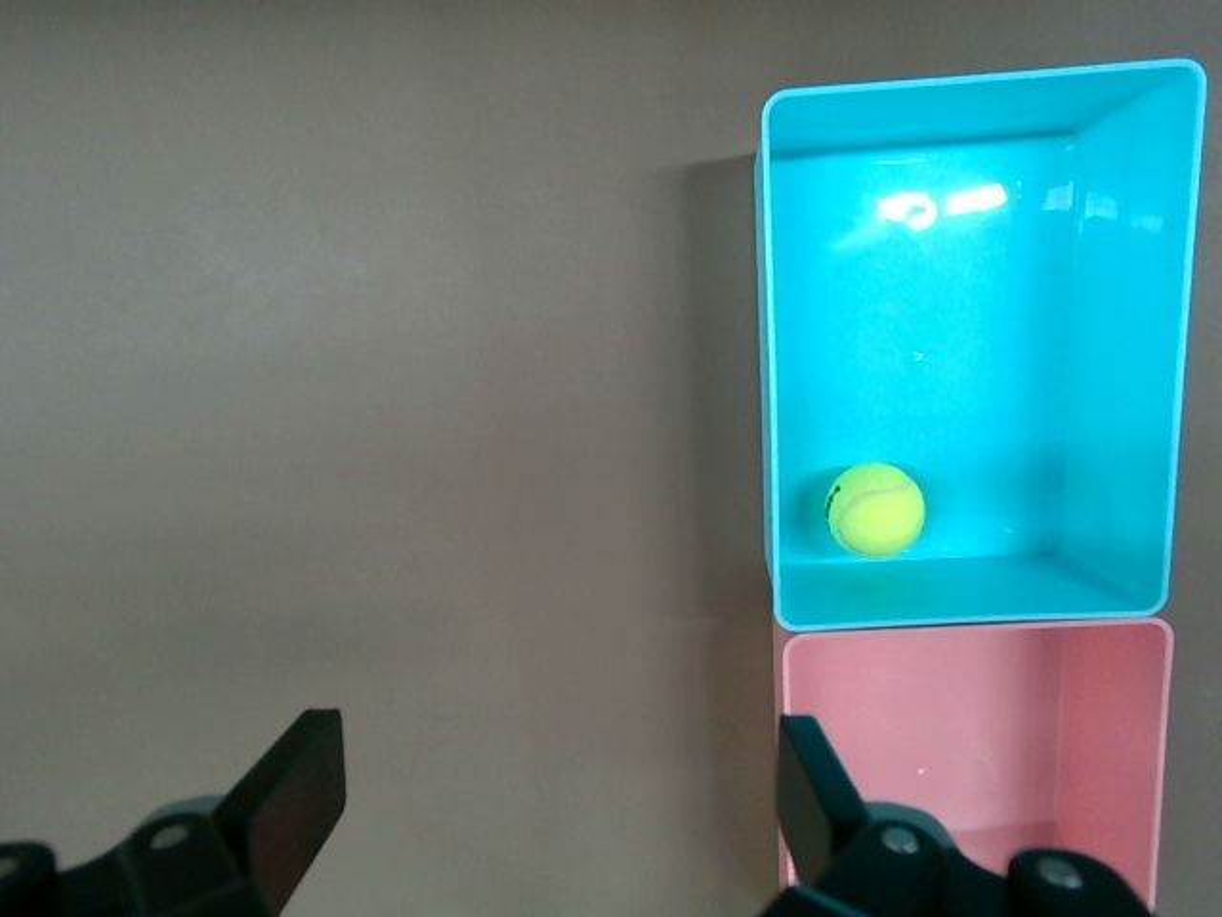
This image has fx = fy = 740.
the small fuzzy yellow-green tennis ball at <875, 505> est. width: 6 centimetres
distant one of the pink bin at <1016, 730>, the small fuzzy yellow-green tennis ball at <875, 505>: The pink bin
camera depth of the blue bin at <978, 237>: 51 centimetres
